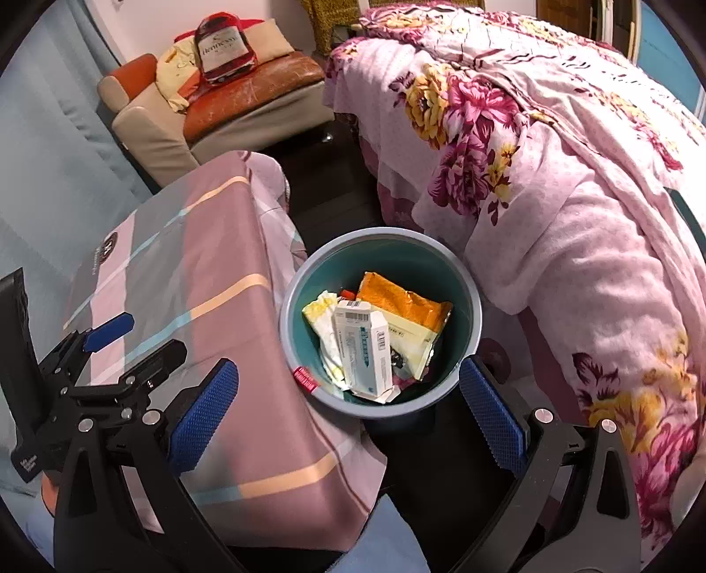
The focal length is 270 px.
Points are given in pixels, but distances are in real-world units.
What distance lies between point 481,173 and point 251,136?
1050 mm

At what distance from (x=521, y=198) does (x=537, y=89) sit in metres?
0.202

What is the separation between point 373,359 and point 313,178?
1006mm

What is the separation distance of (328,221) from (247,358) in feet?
2.732

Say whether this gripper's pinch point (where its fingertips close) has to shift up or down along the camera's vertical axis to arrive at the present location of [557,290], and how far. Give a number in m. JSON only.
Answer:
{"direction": "up", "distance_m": 0.031}

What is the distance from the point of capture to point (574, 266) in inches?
7.02

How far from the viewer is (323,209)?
105.3cm

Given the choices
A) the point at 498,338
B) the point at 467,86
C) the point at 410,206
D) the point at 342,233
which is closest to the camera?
the point at 467,86

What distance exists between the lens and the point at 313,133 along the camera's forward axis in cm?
120.1

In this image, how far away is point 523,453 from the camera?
0.053 meters

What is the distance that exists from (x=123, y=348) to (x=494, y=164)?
0.544m

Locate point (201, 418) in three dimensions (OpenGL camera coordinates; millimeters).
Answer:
(-50, -46, -74)

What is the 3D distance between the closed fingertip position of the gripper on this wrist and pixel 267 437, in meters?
0.152

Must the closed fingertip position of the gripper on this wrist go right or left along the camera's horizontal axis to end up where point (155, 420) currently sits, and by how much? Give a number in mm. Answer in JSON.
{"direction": "left", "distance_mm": 60}

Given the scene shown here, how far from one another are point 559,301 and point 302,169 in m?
1.204

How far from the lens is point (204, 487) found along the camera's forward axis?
0.193m

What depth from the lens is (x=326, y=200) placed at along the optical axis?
3.523ft

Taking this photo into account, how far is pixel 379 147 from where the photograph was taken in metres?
0.519

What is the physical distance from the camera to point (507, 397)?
0.072 m

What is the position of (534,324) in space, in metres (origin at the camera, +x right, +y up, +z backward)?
(0.219, -0.047, -0.264)

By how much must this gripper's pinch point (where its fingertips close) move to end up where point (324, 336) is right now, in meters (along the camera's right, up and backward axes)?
(-0.035, -0.034, -0.235)

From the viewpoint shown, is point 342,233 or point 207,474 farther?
point 342,233

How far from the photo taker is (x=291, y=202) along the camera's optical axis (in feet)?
3.638

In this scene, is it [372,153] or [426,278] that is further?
[372,153]

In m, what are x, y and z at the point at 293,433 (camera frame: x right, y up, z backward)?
(-0.049, -0.132, -0.211)

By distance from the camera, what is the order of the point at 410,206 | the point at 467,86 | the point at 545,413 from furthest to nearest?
the point at 410,206
the point at 467,86
the point at 545,413

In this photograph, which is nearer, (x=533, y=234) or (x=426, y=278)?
(x=533, y=234)
